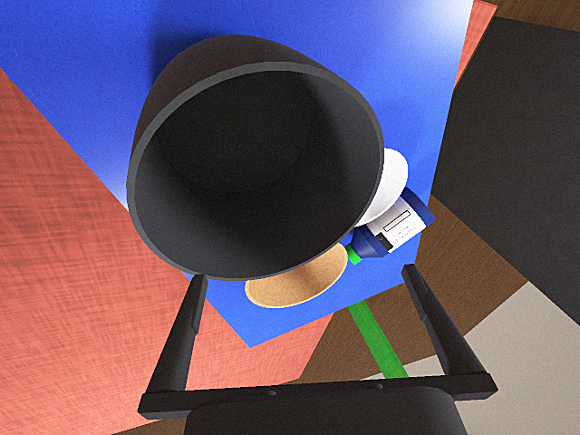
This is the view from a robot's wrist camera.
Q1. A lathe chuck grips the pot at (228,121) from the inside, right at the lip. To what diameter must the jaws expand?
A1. 0.157 m

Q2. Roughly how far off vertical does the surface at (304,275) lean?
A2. 34 degrees

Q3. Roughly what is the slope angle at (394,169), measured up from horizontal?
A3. 54 degrees

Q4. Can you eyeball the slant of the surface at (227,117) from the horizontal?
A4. 0 degrees

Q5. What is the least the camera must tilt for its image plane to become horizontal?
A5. 46 degrees

